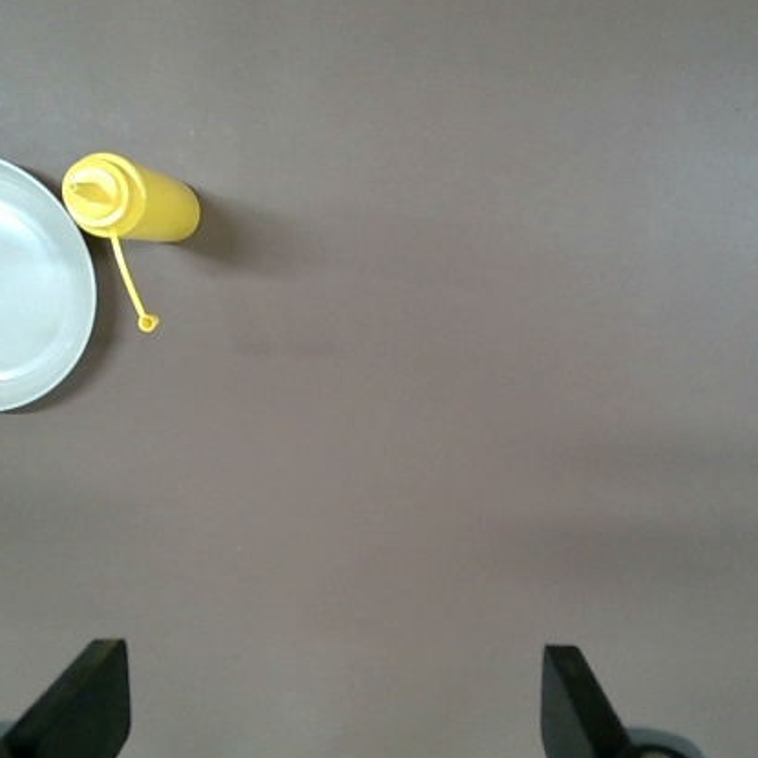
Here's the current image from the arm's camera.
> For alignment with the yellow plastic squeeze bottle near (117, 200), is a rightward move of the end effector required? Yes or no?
no
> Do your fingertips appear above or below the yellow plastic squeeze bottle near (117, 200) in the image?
below
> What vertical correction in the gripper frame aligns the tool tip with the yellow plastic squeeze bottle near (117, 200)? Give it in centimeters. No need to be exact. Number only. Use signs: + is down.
-15
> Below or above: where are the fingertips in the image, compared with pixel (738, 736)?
above
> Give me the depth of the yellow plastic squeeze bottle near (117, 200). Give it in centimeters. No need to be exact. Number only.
40
